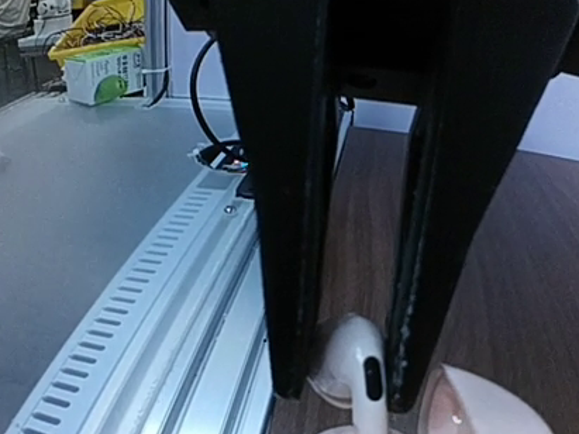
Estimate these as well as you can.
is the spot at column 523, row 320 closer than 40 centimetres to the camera Yes
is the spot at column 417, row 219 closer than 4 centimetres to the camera No
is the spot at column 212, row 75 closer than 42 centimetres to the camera No
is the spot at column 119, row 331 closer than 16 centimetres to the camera No
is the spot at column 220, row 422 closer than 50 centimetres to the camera Yes
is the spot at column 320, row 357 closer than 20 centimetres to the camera Yes
